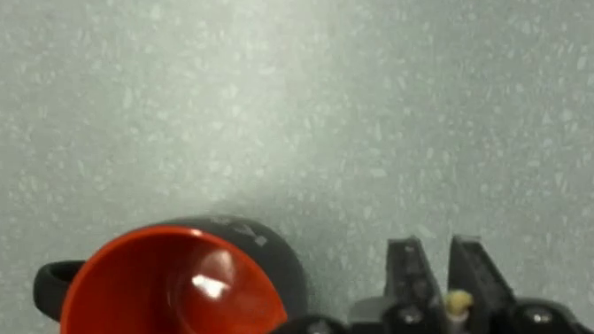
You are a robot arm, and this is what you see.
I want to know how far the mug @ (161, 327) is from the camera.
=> 30.6 centimetres
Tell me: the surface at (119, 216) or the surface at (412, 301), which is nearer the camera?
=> The surface at (412, 301)
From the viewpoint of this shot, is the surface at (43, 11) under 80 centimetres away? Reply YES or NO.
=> YES
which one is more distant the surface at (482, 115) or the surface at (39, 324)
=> The surface at (39, 324)
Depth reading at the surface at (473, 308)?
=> 14.6 centimetres
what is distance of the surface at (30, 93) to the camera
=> 33.4 centimetres
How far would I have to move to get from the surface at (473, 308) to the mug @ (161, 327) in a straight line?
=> 19.6 centimetres
